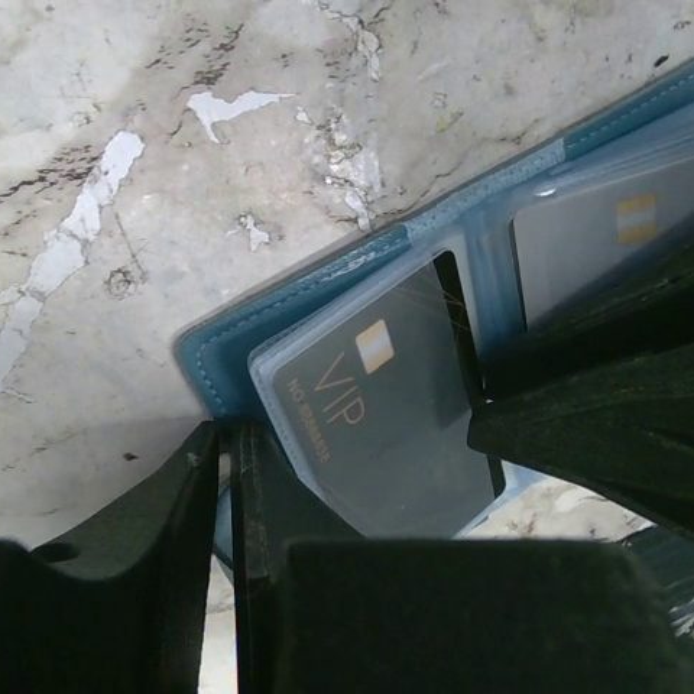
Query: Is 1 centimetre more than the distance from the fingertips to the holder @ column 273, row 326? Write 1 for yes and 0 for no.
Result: 0
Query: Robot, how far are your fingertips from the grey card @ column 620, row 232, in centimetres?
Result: 10.6 centimetres.
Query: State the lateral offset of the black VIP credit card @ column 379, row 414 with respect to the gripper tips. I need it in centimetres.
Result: Right 3.7 centimetres.
